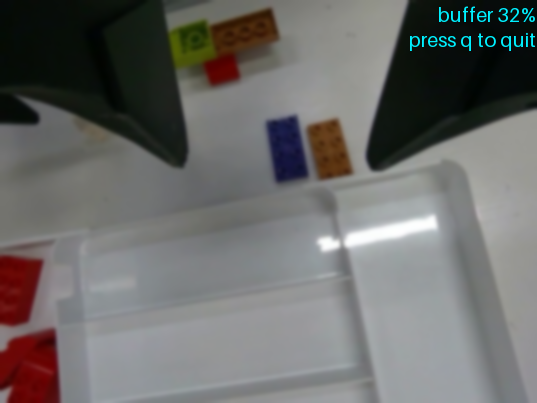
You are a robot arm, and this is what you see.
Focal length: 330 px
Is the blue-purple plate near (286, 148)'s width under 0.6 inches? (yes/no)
No.
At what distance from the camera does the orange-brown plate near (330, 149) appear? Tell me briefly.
It's roughly 12 inches from the lens.
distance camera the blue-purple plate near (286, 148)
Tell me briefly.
The depth is 13 inches.
